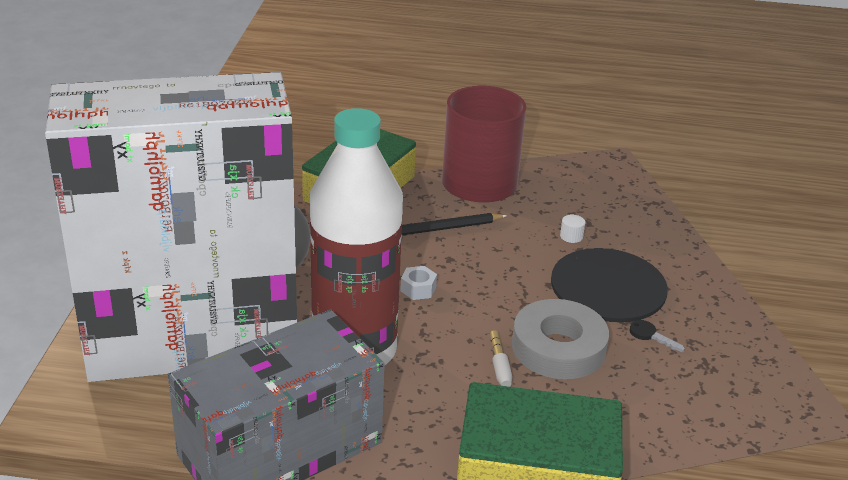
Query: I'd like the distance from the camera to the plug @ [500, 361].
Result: 81.7 centimetres.
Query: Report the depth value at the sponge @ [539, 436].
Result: 71.9 centimetres.
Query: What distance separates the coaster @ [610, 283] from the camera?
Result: 91.2 centimetres.
